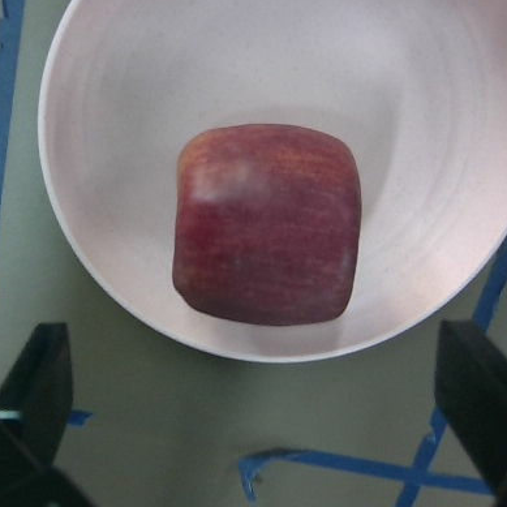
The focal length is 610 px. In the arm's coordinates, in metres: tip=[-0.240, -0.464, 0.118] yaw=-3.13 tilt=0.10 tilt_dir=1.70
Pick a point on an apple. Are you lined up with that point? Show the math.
Apple: at (267, 193)
Spot straight below the gripper: (243, 272)
Error right in the picture: about 0.008 m
Error up in the picture: about 0.025 m
Picture right, in the arm's axes = (cos(yaw), sin(yaw)) = (cos(-3.13), sin(-3.13)) = (-1.000, -0.012)
Picture up, in the arm's axes = (-sin(yaw), cos(yaw)) = (0.012, -1.000)
Move = error right * picture right + error up * picture up = 0.008 * (-1.000, -0.012) + 0.025 * (0.012, -1.000) = (-0.008, -0.025) m
Goal = tip + move = (-0.240, -0.464) + (-0.008, -0.025) = (-0.248, -0.489) m
Length of the move = sqrt((-0.008)^2 + (-0.025)^2) = 0.026 m
Lined up (within 0.02 m)? 0.026 >= 0.02, so no
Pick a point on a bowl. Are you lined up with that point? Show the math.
Bowl: at (336, 8)
Spot straight below the gripper: (243, 272)
Error right in the picture: about 0.041 m
Error up in the picture: about 0.081 m
Picture right, in the arm's axes = (cos(yaw), sin(yaw)) = (cos(-3.13), sin(-3.13)) = (-1.000, -0.012)
Picture up, in the arm's axes = (-sin(yaw), cos(yaw)) = (0.012, -1.000)
Move = error right * picture right + error up * picture up = 0.041 * (-1.000, -0.012) + 0.081 * (0.012, -1.000) = (-0.040, -0.081) m
Goal = tip + move = (-0.240, -0.464) + (-0.040, -0.081) = (-0.280, -0.545) m
Length of the move = sqrt((-0.040)^2 + (-0.081)^2) = 0.090 m
Lined up (within 0.02 m)? 0.090 >= 0.02, so no
